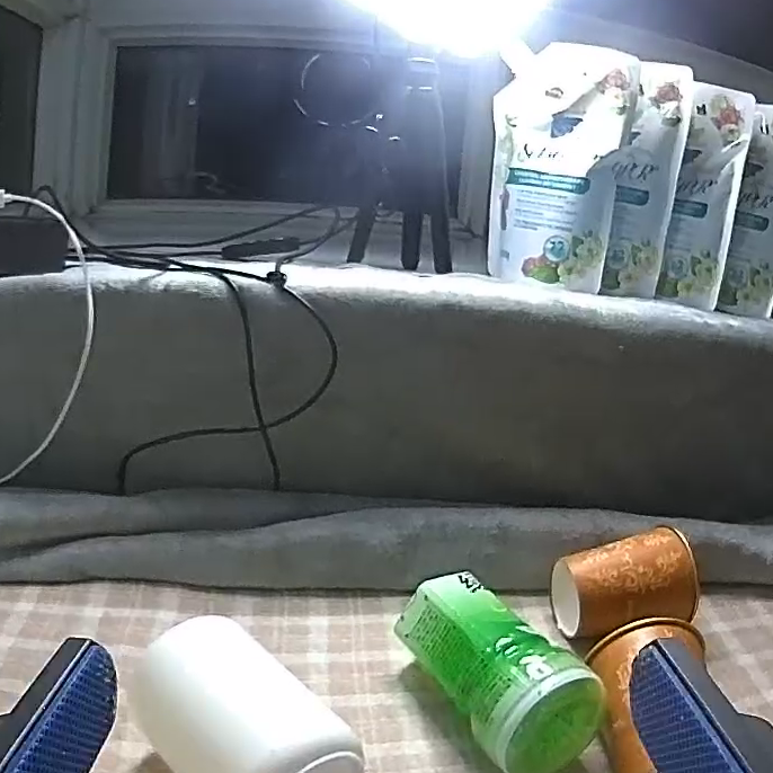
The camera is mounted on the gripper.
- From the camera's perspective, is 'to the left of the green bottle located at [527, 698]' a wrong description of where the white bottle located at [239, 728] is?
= no
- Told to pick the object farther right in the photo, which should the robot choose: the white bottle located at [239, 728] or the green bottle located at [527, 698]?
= the green bottle
